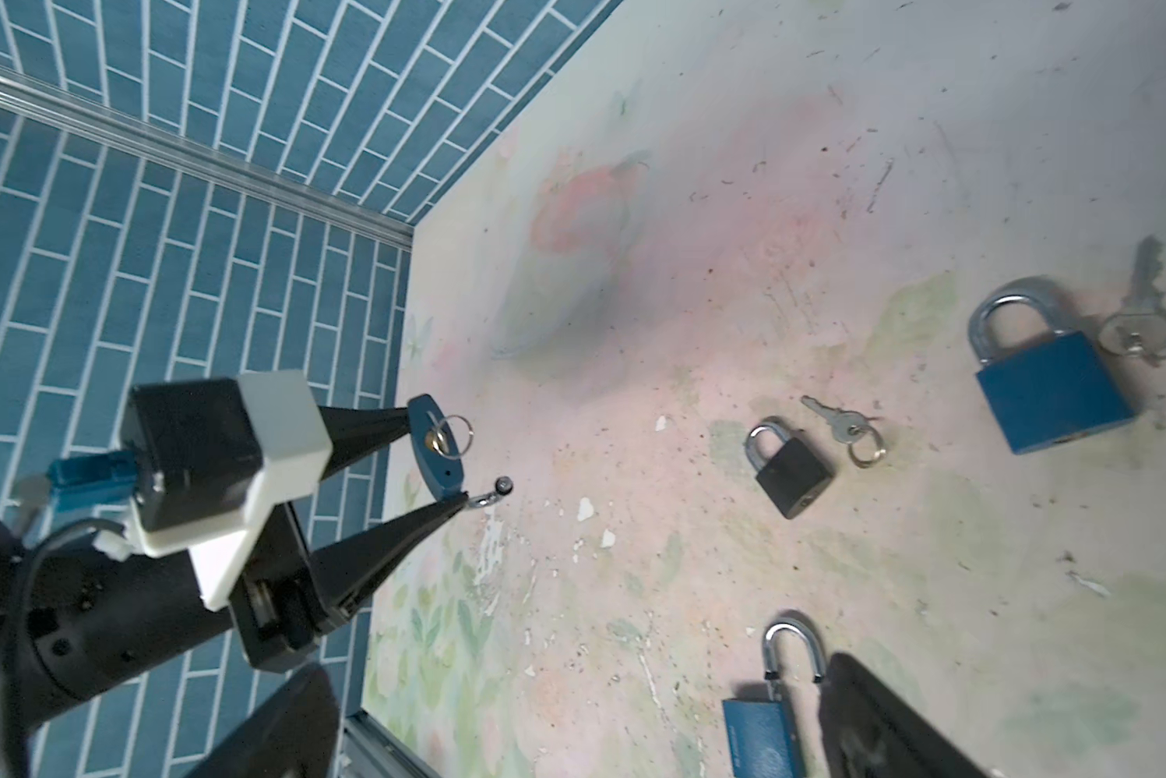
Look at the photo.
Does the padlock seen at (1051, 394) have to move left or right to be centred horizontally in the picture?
Left
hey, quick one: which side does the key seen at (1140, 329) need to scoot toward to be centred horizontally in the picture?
Left
